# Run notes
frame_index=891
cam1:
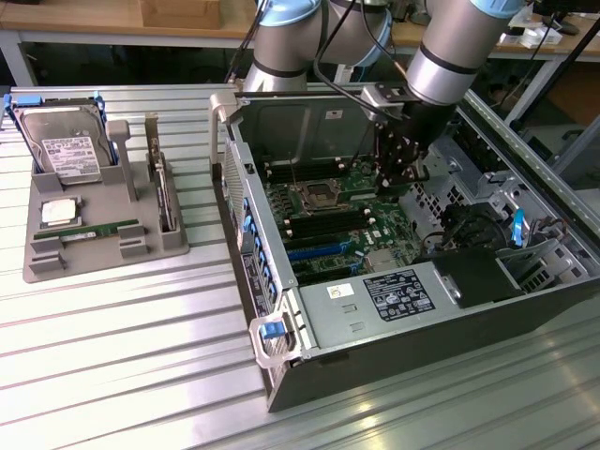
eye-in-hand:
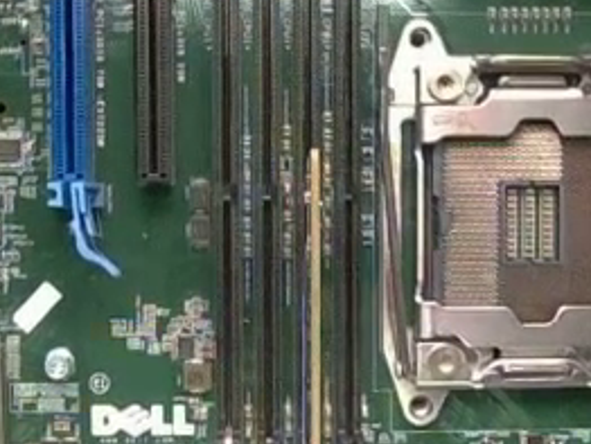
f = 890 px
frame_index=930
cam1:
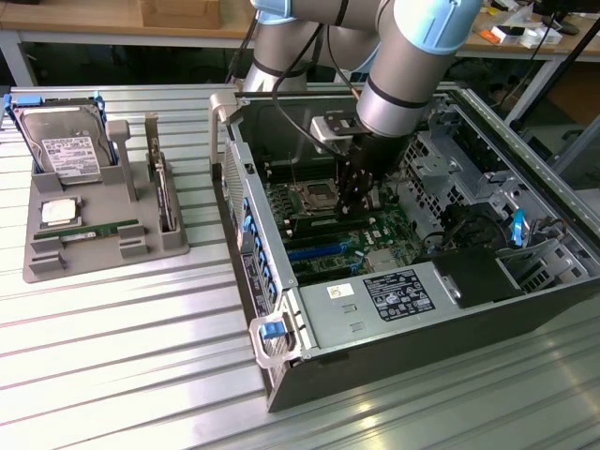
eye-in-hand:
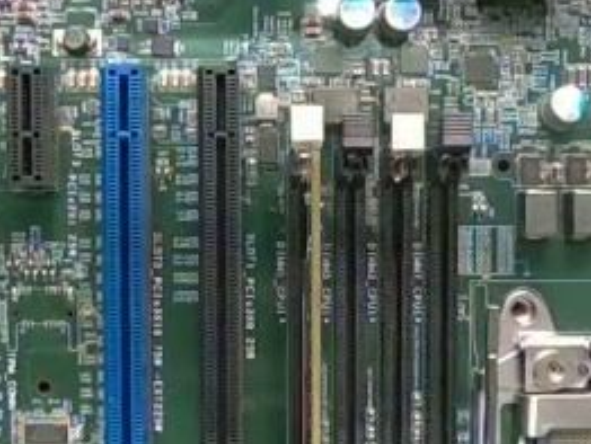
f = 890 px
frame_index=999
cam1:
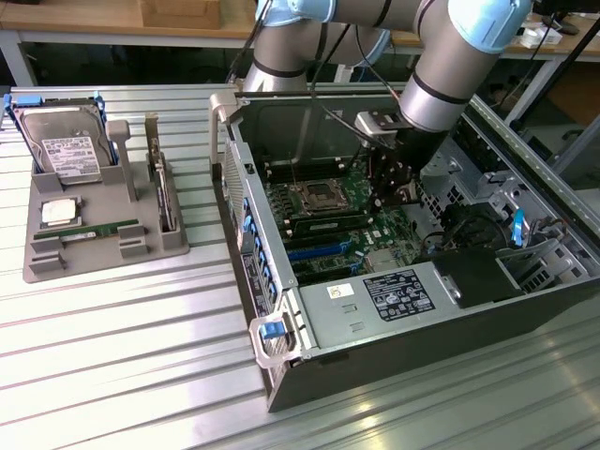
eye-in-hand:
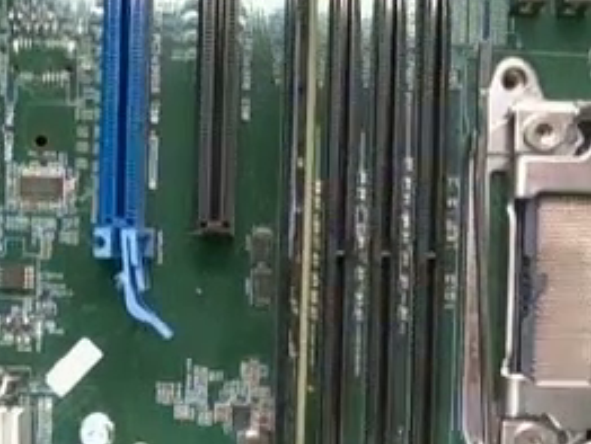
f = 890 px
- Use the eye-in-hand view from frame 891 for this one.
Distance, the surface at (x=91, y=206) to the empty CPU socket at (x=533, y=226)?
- 113 millimetres.
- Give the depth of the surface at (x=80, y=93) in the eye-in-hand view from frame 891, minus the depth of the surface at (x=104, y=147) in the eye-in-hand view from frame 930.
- 31 millimetres.
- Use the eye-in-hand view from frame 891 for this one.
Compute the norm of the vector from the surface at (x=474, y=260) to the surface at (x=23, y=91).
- 123 millimetres.
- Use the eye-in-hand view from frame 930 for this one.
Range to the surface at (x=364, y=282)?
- 197 millimetres.
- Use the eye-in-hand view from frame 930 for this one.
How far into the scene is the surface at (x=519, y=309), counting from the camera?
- 202 millimetres.
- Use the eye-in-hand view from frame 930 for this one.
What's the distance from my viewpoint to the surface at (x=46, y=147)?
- 191 millimetres.
